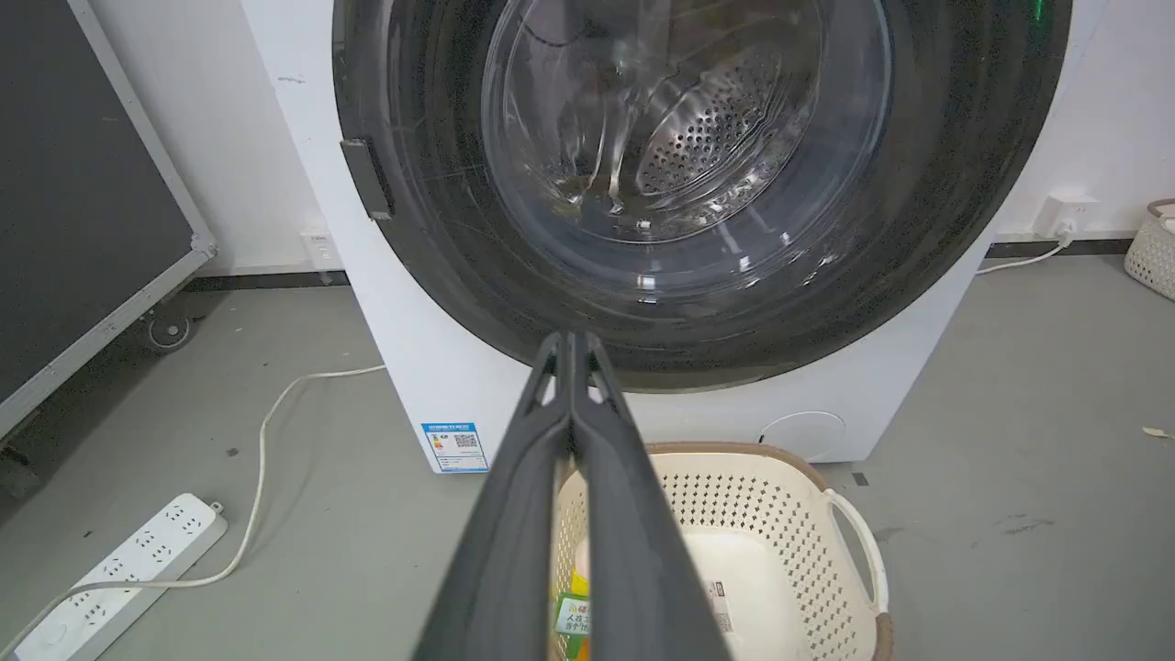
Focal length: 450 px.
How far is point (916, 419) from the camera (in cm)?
69.8
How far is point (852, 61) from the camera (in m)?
0.326
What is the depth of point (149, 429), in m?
0.792
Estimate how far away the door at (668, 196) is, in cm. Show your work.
True span ≈ 46.7 cm
Opposite edges: (384, 196), (1005, 196)
Span in the image = 1005 − 384 = 621 px
Depth = focal length × true span ÷ span in the image = 450 × 46.7 ÷ 621 = 33.8 cm
